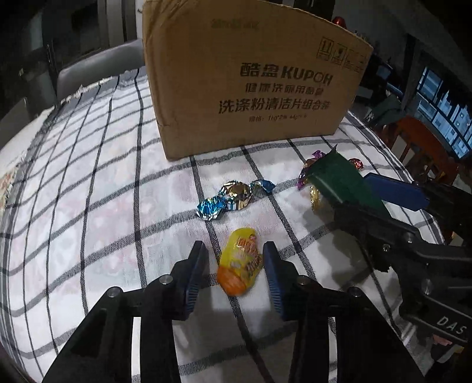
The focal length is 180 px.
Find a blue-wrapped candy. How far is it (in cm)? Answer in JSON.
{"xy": [235, 194], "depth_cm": 13.8}
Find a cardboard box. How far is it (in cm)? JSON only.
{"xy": [238, 72], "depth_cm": 11.4}
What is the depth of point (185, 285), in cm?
7.6
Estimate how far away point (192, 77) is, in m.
0.11
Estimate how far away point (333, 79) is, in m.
0.14
